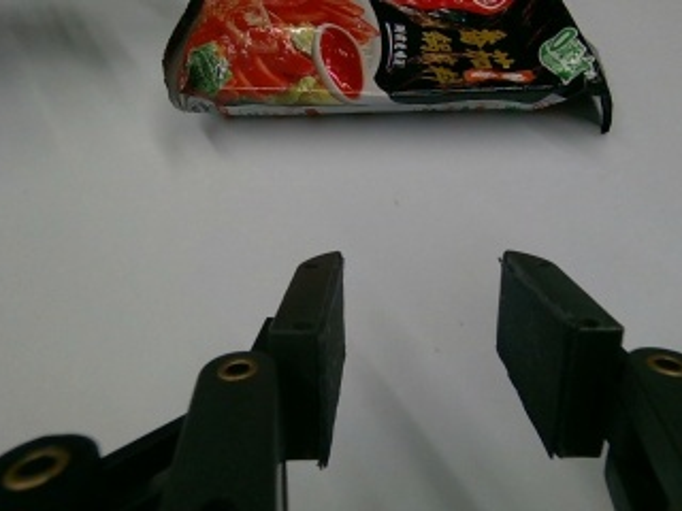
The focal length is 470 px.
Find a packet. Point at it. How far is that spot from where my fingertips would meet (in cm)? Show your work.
Where the fingertips would meet: at (419, 282), depth ≈ 11.2 cm
Packet: at (265, 58), depth ≈ 21.3 cm
Ahead = object depth - fingertip depth = 21.3 - 11.2 = 10.1 cm
Right of the fingertips ≈ -6.3 cm
Down from the fingertips ≈ -9.7 cm
Distance = √(ahead² + right² + down²) = √(10.1² + (-6.3)² + (-9.7)²) = 15.4 cm
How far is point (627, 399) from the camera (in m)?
0.07
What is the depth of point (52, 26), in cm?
30.1
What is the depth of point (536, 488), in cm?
13.0
